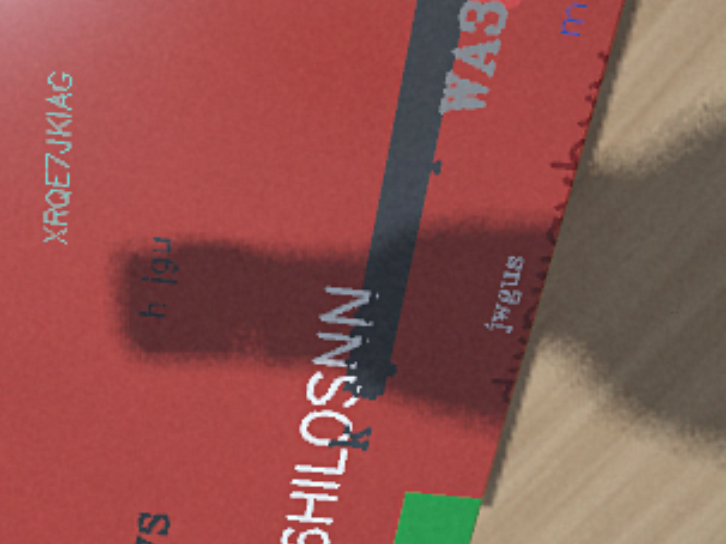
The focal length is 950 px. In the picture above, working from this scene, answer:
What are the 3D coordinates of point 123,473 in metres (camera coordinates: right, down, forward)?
(-0.043, 0.036, 0.168)

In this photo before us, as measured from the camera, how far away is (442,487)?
0.17 m

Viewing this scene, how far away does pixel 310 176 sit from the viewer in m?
0.15

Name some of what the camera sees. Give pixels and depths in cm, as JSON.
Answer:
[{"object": "box", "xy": [204, 200], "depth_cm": 14.7}]

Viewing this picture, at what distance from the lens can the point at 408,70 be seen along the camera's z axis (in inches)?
5.57

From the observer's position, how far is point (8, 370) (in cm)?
15.6

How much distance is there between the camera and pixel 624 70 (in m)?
0.19

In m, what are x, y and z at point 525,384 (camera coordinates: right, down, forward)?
(0.036, 0.025, 0.216)

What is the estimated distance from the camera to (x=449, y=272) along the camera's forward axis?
0.513 feet

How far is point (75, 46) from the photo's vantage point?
0.442 feet

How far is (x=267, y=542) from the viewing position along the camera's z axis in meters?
0.18
